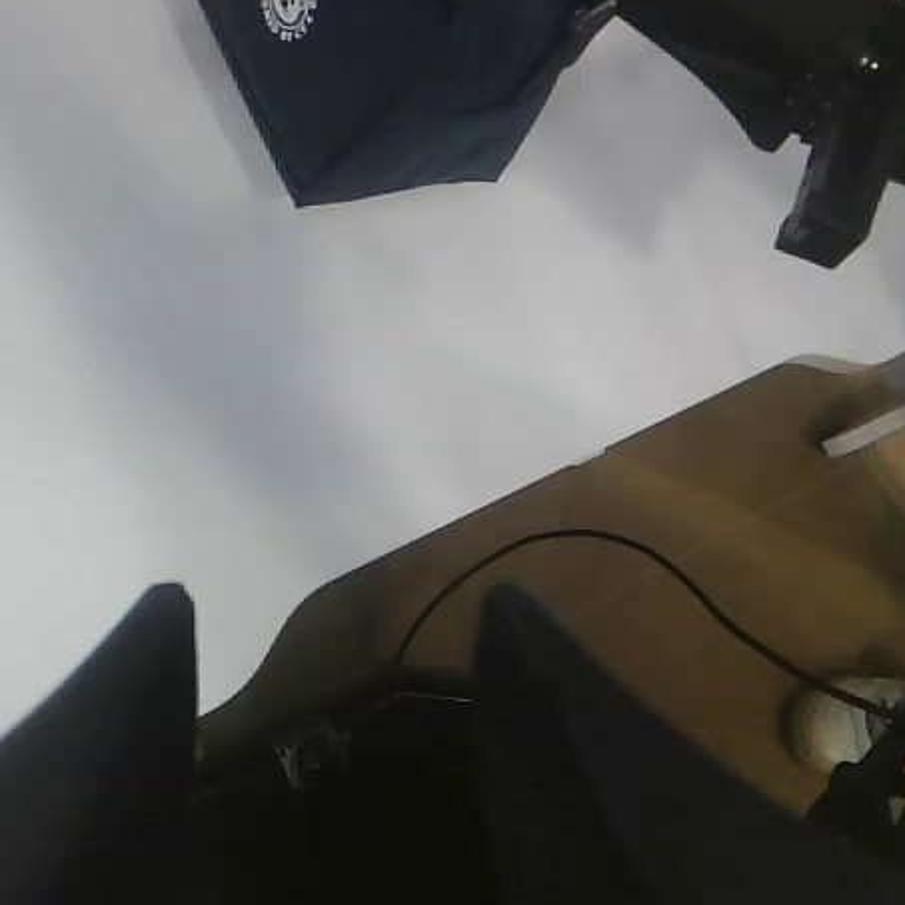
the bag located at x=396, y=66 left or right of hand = Right.
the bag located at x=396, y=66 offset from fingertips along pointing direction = 31.0 cm.
